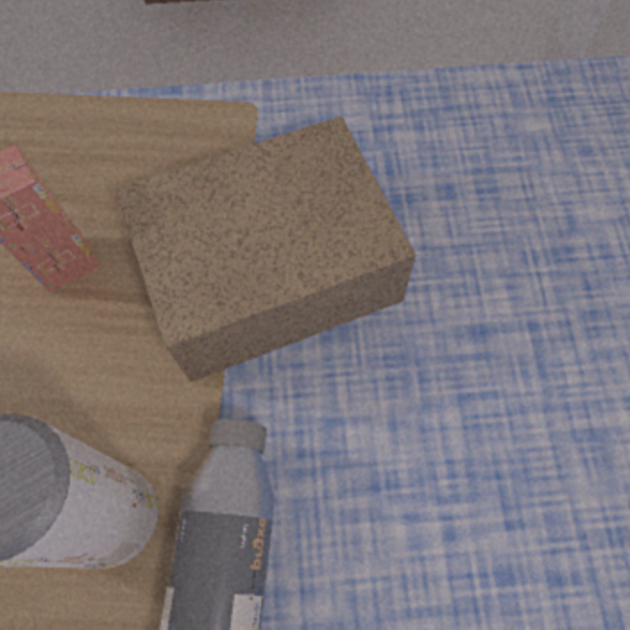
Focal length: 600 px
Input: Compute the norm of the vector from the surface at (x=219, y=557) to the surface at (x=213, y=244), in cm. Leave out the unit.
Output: 16
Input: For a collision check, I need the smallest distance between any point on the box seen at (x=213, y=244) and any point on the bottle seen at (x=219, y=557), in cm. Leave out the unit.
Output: 4
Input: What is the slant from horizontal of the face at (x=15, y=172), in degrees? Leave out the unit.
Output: 0
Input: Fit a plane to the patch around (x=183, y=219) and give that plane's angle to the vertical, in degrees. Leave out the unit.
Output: 90
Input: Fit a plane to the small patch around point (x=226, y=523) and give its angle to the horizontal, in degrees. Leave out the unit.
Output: 10
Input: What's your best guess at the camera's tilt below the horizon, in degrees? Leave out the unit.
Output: 67
